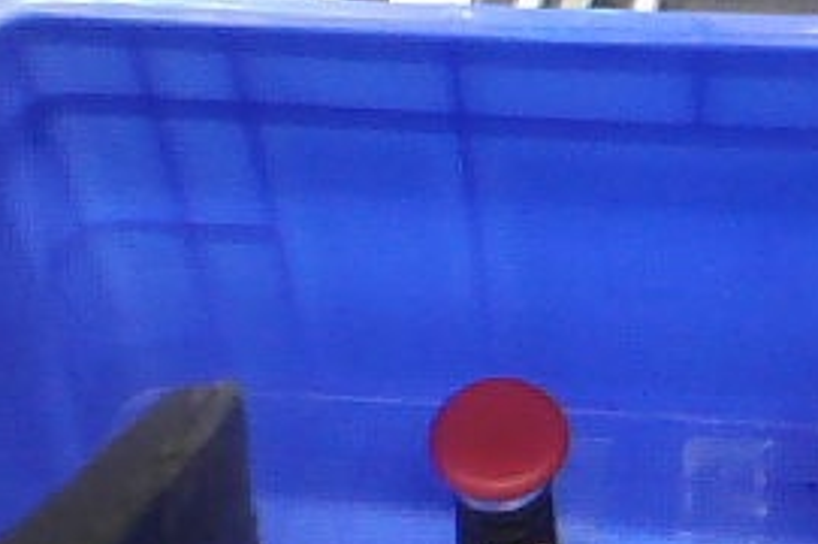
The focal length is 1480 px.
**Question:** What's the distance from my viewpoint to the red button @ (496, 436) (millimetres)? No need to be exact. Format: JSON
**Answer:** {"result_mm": 407}

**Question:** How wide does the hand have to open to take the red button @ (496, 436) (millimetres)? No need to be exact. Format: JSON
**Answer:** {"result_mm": 37}

